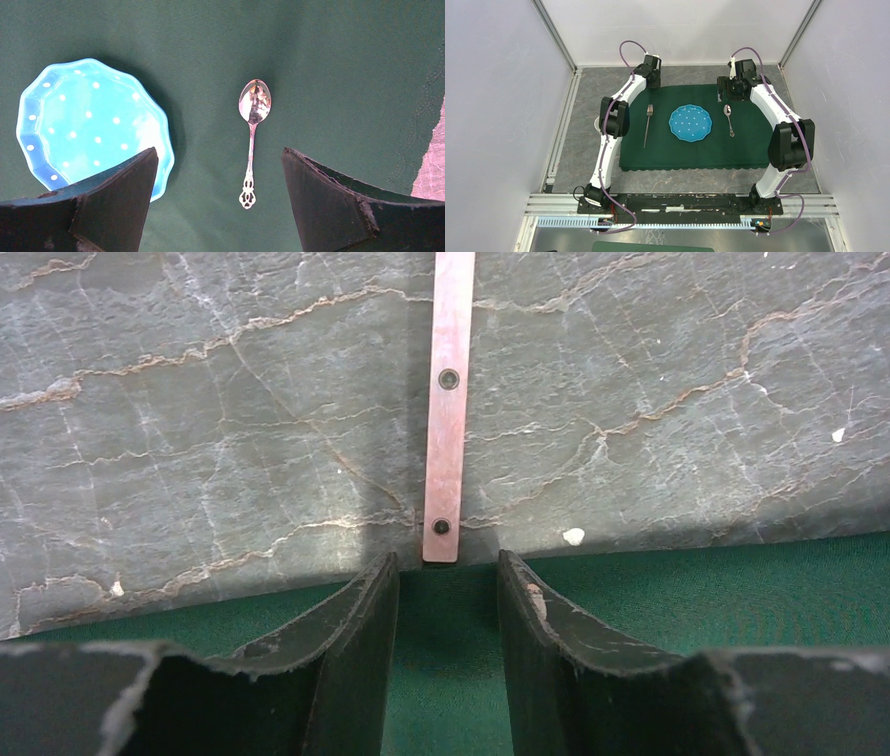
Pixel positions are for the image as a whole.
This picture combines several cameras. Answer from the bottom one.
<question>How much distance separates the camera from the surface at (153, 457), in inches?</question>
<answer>5.8 in</answer>
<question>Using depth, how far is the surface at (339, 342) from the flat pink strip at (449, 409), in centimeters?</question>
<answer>4.1 cm</answer>
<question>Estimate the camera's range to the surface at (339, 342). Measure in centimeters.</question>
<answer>14.4 cm</answer>
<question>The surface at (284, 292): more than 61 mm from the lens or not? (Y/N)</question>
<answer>Y</answer>
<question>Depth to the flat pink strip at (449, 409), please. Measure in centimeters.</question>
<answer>14.5 cm</answer>
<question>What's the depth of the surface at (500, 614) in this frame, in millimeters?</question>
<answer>134 mm</answer>
